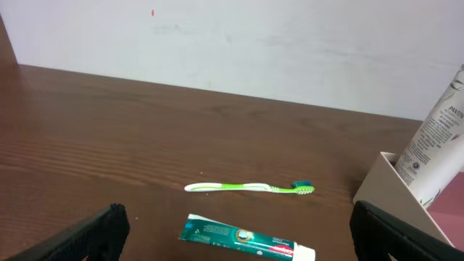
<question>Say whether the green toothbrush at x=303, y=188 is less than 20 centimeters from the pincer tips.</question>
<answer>No</answer>
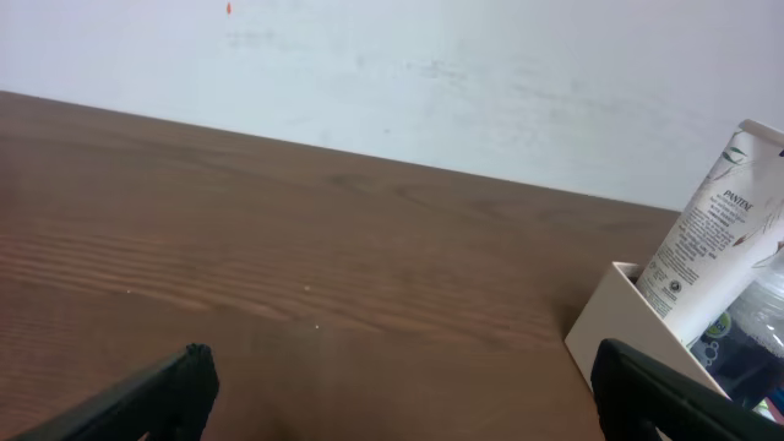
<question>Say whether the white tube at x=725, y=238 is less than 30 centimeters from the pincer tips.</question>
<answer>Yes</answer>
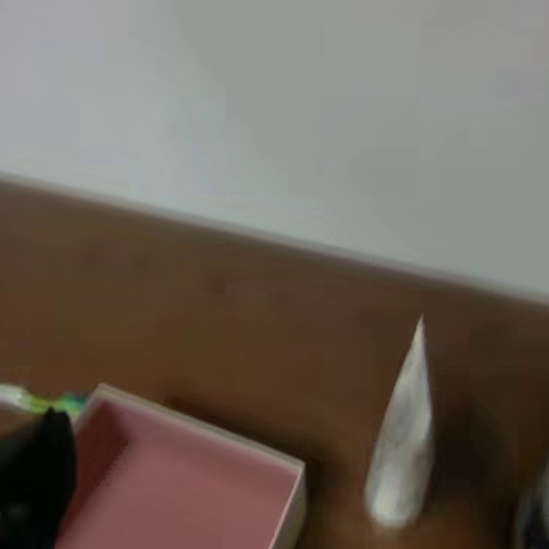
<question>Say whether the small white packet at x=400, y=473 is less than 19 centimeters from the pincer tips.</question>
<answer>No</answer>
